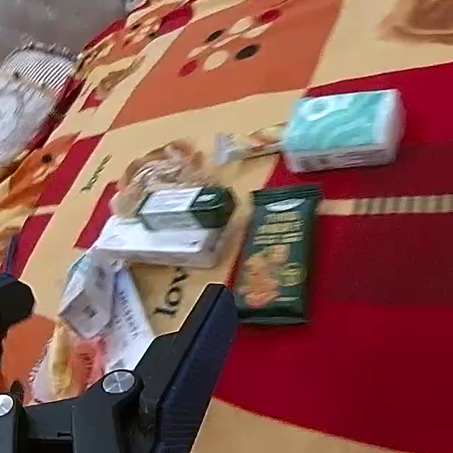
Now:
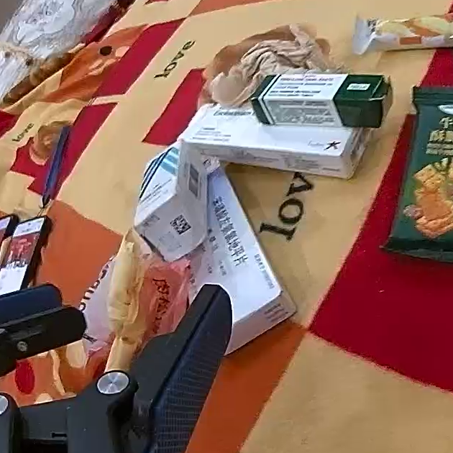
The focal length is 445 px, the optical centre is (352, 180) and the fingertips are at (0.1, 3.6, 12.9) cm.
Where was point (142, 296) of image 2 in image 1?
[73, 366]
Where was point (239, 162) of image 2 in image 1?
[137, 261]
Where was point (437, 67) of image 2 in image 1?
[278, 170]
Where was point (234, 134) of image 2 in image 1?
[129, 240]
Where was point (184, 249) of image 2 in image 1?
[95, 329]
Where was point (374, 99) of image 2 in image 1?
[216, 207]
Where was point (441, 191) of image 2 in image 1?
[264, 272]
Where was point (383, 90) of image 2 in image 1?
[223, 199]
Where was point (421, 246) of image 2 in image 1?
[253, 314]
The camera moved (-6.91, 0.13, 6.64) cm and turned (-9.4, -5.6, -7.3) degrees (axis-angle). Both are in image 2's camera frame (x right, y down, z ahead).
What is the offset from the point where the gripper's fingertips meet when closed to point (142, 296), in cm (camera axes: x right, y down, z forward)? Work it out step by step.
Match in image 1: (73, 366)
Lens distortion: too large to triangulate
Estimated depth ≈ 20.7 cm
Right of the camera ≈ -10.9 cm
Down from the camera ≈ 6.0 cm
From the fingertips = (right, down, depth) - fingertips = (-10.9, 6.0, 20.7) - (0.1, 3.6, 12.9) = (-11.0, 2.4, 7.8) cm
Between the fingers? no
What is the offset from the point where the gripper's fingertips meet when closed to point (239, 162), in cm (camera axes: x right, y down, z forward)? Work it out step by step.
Match in image 1: (137, 261)
Lens distortion: too large to triangulate
Estimated depth ≈ 26.1 cm
Right of the camera ≈ -6.8 cm
Down from the camera ≈ -1.1 cm
From the fingertips = (right, down, depth) - fingertips = (-6.8, -1.1, 26.1) - (0.1, 3.6, 12.9) = (-6.9, -4.7, 13.2) cm
Between the fingers? no
